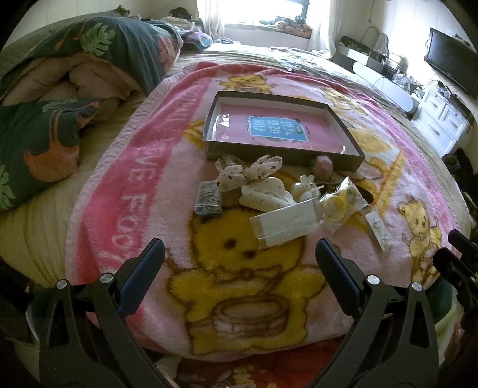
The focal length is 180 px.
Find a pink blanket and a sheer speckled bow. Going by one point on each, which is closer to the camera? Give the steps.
Pink blanket: at (221, 299), depth ≈ 17.3 cm
Sheer speckled bow: at (234, 174), depth ≈ 21.3 cm
Comparison: 17.3 < 21.3
Closer to the camera: pink blanket
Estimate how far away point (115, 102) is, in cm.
43.2
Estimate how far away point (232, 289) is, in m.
0.179
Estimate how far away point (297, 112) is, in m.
0.439
